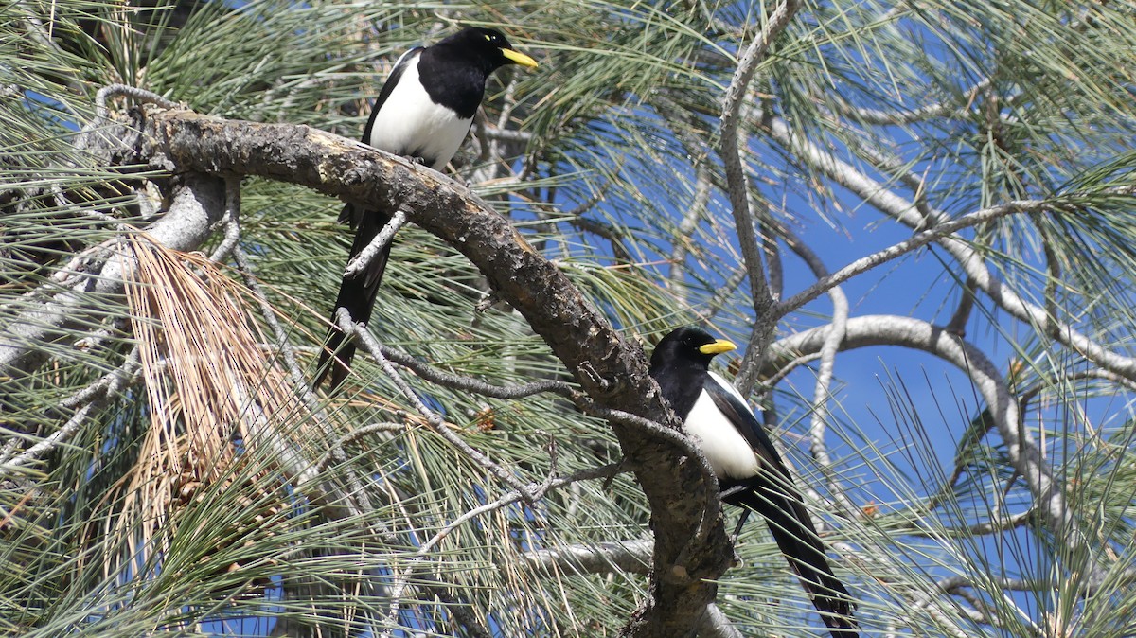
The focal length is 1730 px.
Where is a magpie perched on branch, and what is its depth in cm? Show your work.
Pixel: (424, 137)
Opposite edges: (314, 382), (468, 28)
Apparent size = √((468 − 314)² + (382 − 28)²) = 386 px
True size ≈ 41.4 cm
Depth = focal length × true size / apparent size = 1730 × 41.4 / 386 = 185.5 cm
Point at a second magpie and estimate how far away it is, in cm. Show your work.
Pixel: (746, 463)
Opposite edges: (666, 336), (856, 636)
Apparent size = √((856 − 666)² + (636 − 336)²) = 355 px
True size ≈ 33.9 cm
Depth = focal length × true size / apparent size = 1730 × 33.9 / 355 = 165.2 cm
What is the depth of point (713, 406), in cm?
167.8
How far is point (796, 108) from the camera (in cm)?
194.2
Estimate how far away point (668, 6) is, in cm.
193.1
